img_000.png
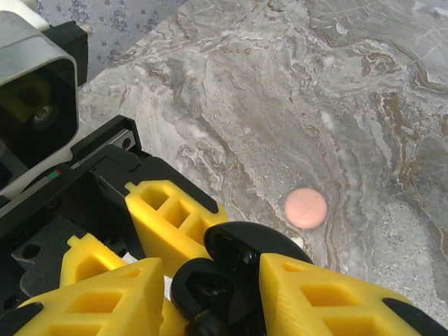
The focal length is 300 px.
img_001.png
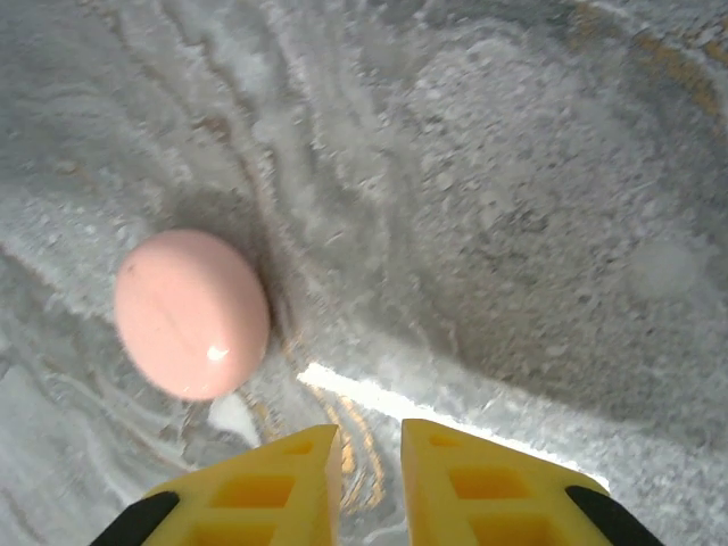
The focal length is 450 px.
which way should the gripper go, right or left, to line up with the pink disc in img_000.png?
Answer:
right
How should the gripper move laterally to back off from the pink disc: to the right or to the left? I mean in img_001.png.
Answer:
right
